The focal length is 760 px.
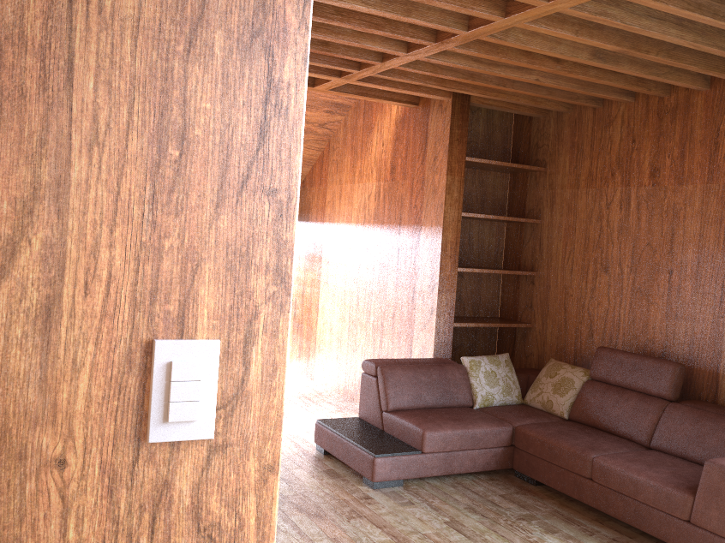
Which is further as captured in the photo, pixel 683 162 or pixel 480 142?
pixel 480 142

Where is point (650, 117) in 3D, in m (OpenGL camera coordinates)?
(1.76, 0.94, -4.58)

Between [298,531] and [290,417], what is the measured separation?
82.5 inches

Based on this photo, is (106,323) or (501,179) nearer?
(106,323)

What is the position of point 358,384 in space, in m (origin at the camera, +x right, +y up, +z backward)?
(-0.03, -0.90, -6.08)

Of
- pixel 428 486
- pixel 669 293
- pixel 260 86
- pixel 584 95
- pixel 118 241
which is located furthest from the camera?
pixel 584 95

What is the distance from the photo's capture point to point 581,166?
16.7 ft

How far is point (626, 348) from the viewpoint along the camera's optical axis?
4686 millimetres

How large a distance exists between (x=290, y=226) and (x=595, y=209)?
4.30 m

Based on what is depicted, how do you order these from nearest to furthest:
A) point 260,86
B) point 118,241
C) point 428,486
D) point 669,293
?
point 118,241 → point 260,86 → point 428,486 → point 669,293

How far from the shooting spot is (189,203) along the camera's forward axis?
0.94 metres

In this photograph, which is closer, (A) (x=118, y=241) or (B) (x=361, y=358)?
(A) (x=118, y=241)

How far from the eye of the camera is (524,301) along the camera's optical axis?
5583 mm

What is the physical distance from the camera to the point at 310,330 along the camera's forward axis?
6994 millimetres

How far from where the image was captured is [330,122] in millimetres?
6576

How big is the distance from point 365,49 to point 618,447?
2.53 metres

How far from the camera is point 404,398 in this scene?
454 cm

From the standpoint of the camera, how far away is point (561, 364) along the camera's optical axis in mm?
4816

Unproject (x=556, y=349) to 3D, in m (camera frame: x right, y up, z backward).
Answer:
(1.35, -0.55, -5.25)

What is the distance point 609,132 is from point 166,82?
4.42 m

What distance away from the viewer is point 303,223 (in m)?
7.26

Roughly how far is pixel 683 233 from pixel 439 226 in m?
1.56

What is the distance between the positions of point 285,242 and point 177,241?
14 cm
